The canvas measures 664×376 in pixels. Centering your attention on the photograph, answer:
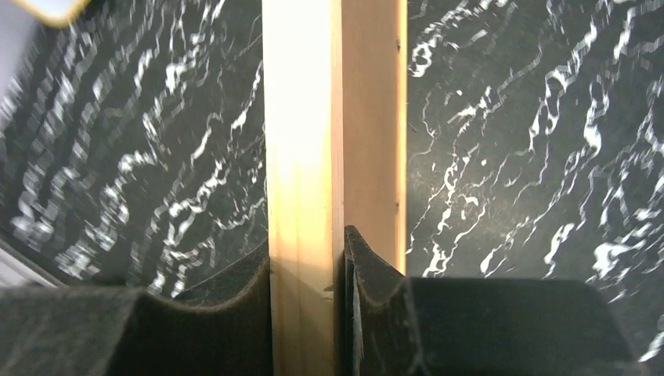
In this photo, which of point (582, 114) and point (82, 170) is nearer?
point (582, 114)

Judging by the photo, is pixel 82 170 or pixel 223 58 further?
pixel 82 170

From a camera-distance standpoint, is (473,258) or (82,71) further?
(82,71)

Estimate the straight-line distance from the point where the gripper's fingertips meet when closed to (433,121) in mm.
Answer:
320

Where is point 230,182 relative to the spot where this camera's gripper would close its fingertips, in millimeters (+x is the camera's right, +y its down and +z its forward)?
(-135, -31, 325)

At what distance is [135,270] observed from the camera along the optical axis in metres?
0.506

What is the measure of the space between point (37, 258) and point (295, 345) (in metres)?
0.646

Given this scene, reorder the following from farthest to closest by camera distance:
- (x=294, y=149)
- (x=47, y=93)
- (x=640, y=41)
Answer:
(x=47, y=93) → (x=640, y=41) → (x=294, y=149)

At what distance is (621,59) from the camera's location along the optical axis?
15.01 inches

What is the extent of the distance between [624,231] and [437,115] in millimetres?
250

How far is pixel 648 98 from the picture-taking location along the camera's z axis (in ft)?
1.237

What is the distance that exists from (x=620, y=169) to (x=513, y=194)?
0.387 ft

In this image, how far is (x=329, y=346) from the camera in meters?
0.098

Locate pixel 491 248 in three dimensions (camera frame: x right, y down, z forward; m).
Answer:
(0.193, 0.070, 0.411)

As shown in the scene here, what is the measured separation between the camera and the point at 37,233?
0.541 m

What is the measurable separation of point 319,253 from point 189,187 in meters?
0.438

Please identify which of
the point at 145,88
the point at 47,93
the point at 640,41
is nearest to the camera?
the point at 640,41

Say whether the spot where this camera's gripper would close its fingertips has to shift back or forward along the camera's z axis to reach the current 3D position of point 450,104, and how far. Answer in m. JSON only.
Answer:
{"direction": "forward", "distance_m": 0.268}

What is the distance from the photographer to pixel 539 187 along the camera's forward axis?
1.311ft

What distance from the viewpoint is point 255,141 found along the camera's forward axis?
465 mm

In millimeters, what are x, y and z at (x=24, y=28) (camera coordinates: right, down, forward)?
(-490, -259, 535)

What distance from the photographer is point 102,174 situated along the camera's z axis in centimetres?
51.4

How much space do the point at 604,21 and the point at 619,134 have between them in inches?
5.12

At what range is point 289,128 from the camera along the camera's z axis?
0.094 m

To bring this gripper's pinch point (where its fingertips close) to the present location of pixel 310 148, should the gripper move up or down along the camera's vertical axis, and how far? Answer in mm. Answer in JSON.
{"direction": "up", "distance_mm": 29}

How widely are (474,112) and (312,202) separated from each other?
0.377m

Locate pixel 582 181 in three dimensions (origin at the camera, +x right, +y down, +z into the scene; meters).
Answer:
(0.291, -0.012, 0.391)
